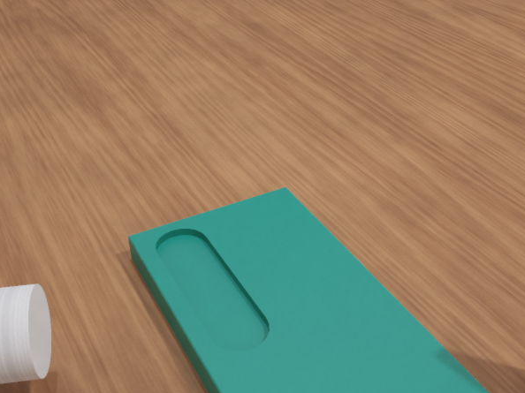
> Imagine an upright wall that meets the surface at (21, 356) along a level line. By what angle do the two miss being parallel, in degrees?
18°
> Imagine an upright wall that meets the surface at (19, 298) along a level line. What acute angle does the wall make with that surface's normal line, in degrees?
1°
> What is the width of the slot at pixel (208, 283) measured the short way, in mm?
22 millimeters
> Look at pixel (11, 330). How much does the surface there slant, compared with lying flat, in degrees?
41°
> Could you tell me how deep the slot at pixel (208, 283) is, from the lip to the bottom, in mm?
4 millimeters
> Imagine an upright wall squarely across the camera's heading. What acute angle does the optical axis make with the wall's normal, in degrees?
36°
